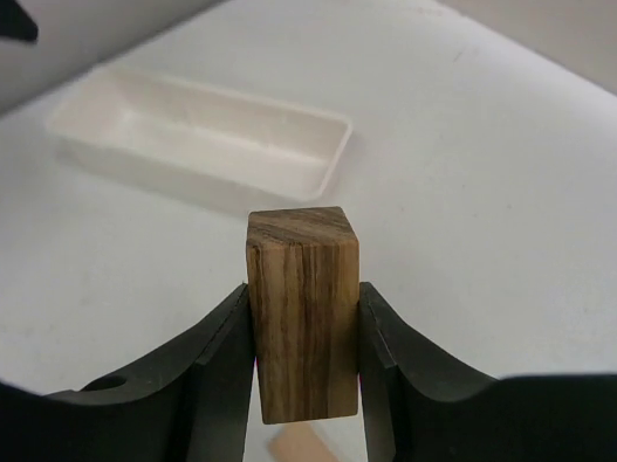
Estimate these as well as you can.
[request] What's the z-distance of the tray near column 88, row 112 from the camera?
a: 38.7 in b: 18.7 in c: 9.0 in
[reply] b
[request] Of the spot at column 330, row 436 and the spot at column 319, row 280, which one is farther from the camera?
a: the spot at column 330, row 436 b: the spot at column 319, row 280
[reply] a
[request] Could you tell me how far apart the spot at column 75, row 274 and the spot at column 172, row 295 really are?
a: 3.7 in b: 2.5 in
[reply] a
[request] Depth of the dark striped wooden block near column 302, row 314 from the viewer?
a: 3.4 in b: 5.1 in
[reply] b
[request] how far away is the spot at column 172, row 295 from the camera in this shot
a: 31.4 in b: 15.5 in
[reply] b
[request] Tell me the distance from the camera to the spot at column 365, row 140.
a: 87.2 in b: 18.5 in c: 189.3 in d: 40.1 in
[reply] b
[request] Which object, the spot at column 75, row 274 or the spot at column 219, row 426, has more distance to the camera?
a: the spot at column 219, row 426 b: the spot at column 75, row 274
[reply] b
